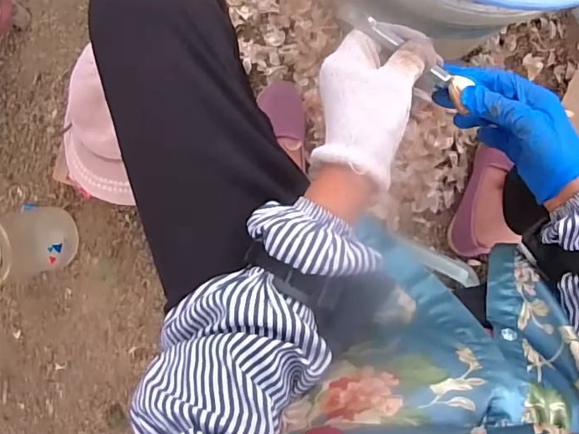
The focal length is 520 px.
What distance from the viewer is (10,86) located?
2.639 ft

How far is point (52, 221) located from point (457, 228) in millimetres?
651

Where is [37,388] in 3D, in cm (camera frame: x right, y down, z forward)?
(-47.3, 30.7, 83.1)

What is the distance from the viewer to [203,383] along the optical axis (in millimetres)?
328

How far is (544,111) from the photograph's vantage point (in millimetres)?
358

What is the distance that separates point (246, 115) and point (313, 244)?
122 mm

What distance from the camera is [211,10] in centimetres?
39.7

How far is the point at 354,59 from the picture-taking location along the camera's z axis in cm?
36.7

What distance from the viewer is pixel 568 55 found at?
754 millimetres

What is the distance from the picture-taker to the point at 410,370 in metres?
0.324

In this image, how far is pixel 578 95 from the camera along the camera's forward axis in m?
0.743

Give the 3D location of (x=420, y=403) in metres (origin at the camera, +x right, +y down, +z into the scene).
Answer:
(0.080, 0.120, 0.307)

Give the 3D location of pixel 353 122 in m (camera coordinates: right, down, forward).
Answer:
(0.044, -0.066, 0.354)

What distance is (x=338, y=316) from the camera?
379 millimetres
